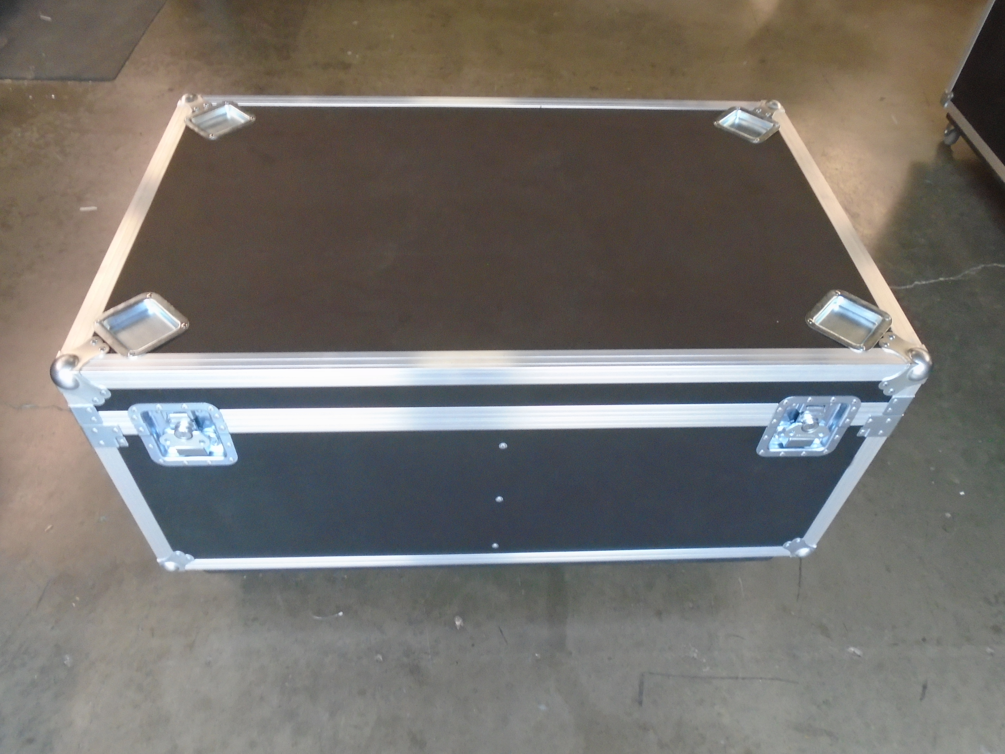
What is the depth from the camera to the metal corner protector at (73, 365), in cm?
90.7
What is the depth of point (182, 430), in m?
0.956
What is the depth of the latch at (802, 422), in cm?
101.5
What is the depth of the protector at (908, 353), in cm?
96.6
